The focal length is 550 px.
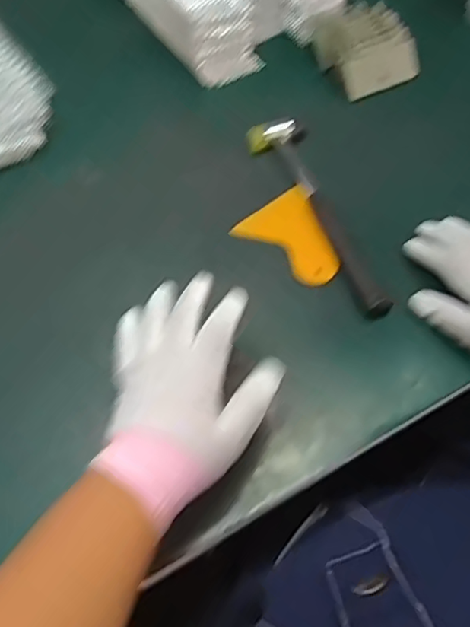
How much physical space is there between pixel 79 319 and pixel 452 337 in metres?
0.353

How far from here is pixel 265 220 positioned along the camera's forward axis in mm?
528

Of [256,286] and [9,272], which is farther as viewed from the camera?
[9,272]

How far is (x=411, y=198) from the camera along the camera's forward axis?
0.654 meters

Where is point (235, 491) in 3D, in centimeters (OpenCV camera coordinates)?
(0.0, 13.1, 42.1)

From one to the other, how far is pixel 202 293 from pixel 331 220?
0.179 m

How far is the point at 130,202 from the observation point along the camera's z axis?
0.573 m

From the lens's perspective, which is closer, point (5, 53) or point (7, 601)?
point (7, 601)

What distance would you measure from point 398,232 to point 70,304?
0.386 metres

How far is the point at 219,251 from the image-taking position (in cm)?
50.7

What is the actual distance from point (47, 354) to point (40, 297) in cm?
6.1

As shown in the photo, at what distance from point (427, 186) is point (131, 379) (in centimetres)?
43.6

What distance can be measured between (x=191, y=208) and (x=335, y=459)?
11.27 inches

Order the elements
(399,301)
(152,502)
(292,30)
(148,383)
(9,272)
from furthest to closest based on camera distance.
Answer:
(292,30), (9,272), (399,301), (148,383), (152,502)

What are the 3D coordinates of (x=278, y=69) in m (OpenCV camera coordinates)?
(0.053, -0.293, 0.649)

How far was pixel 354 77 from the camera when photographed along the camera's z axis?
597 millimetres

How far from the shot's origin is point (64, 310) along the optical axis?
56.7 cm

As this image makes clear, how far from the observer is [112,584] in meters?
0.321

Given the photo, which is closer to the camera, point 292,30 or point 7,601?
point 7,601

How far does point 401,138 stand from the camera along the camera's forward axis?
653 millimetres

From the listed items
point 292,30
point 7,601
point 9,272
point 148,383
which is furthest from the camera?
point 292,30

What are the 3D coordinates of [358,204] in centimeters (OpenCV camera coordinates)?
(15.1, -13.5, 68.0)

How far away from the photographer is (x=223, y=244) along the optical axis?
0.514 m
